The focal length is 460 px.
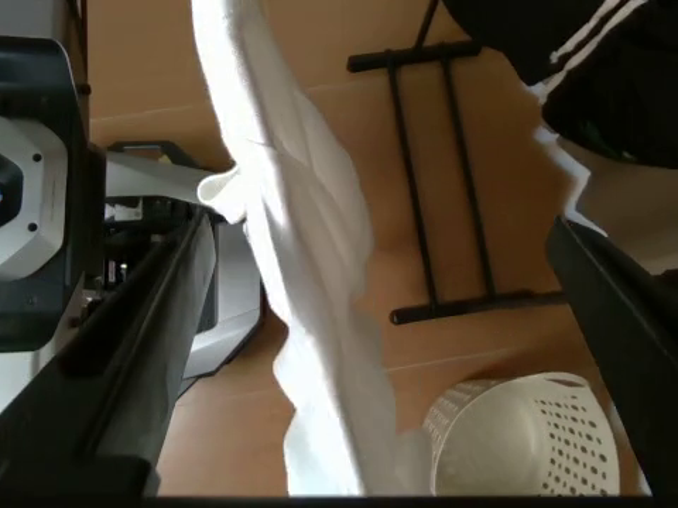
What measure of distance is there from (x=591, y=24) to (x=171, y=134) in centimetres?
113.0

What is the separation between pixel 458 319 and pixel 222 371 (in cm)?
66.0

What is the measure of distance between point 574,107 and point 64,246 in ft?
2.066

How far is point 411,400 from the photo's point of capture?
1.217 metres

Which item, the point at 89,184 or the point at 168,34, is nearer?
the point at 89,184

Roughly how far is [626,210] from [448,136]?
516 mm

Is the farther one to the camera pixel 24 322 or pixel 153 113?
pixel 153 113

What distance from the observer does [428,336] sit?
123.9 cm

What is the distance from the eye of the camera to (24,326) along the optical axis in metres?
0.395

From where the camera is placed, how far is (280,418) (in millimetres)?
1222

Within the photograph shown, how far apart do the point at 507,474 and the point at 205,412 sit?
2.659 feet

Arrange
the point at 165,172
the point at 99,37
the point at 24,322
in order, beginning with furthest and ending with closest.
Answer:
the point at 99,37
the point at 165,172
the point at 24,322

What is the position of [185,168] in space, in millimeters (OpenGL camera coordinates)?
(-351, 196, -1053)

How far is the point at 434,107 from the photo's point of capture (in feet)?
4.363

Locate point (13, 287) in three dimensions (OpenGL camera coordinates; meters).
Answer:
(-0.285, -0.029, -0.400)

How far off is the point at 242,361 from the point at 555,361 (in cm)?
86.8

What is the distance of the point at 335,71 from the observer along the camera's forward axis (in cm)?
134.4

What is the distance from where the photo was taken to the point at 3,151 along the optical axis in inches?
15.39

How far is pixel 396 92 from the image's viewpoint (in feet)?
4.357

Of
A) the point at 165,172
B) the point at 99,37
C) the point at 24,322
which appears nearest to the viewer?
the point at 24,322

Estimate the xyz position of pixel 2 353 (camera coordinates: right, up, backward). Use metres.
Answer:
(-0.271, -0.080, -0.367)

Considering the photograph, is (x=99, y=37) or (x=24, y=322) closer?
(x=24, y=322)

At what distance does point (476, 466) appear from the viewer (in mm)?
1152
